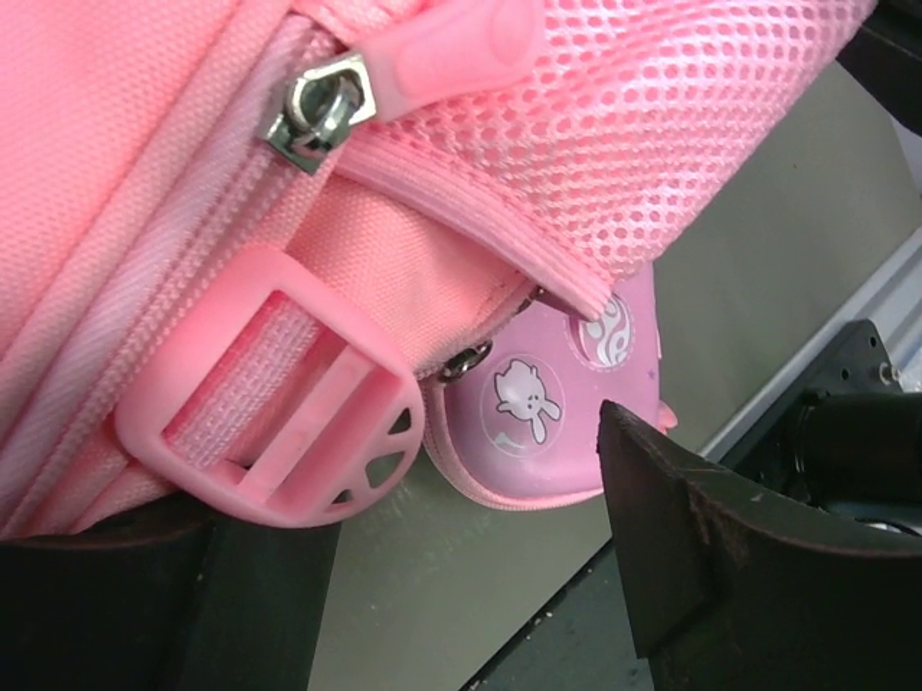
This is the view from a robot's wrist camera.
Q1. With the camera turning leftward, would whatever is at the centre of the current view leave the shot earlier or later than the pink plastic strap buckle at pixel (x=314, y=475)?
A1. earlier

Q2. With columns numbered from the right edge, is the column shift that would bring the pink plastic strap buckle at pixel (x=314, y=475) to the centre negative or positive?
A2. negative

